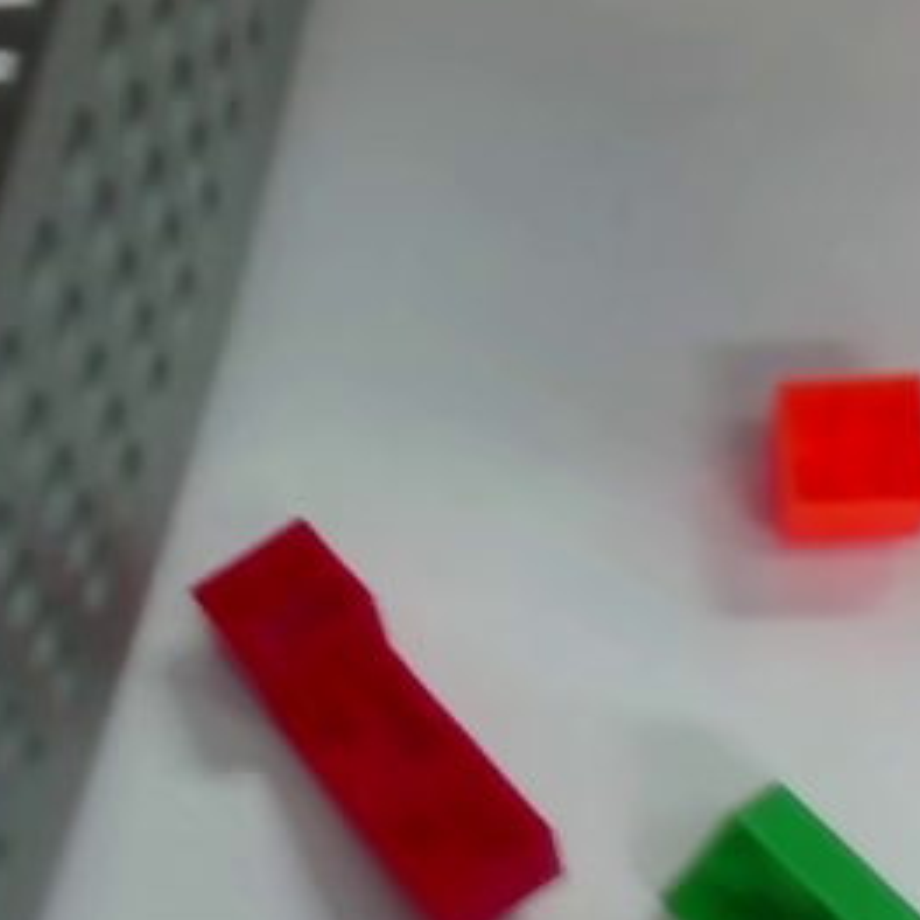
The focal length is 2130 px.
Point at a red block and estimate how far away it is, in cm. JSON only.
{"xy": [421, 795], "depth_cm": 22.8}
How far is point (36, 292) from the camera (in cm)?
17.1
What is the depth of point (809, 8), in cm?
26.4
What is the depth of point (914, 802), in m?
0.232
